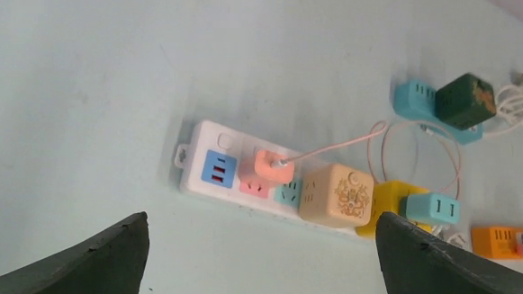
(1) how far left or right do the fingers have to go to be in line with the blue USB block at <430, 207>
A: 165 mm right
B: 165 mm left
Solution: A
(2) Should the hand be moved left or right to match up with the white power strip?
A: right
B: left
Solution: B
